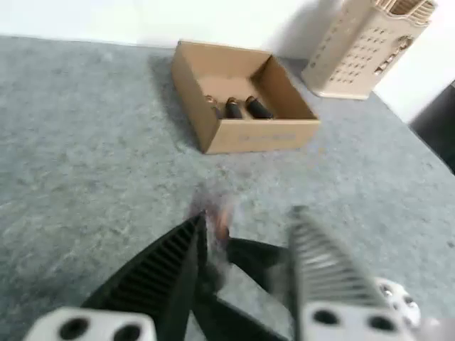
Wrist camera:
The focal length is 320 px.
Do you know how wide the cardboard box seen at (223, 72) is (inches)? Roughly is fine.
approx. 6 in
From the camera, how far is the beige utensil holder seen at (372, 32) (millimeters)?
approx. 481 mm
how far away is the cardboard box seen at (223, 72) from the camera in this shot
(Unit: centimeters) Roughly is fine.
approx. 48 cm
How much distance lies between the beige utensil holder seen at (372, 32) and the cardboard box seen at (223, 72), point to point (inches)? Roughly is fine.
approx. 9 in
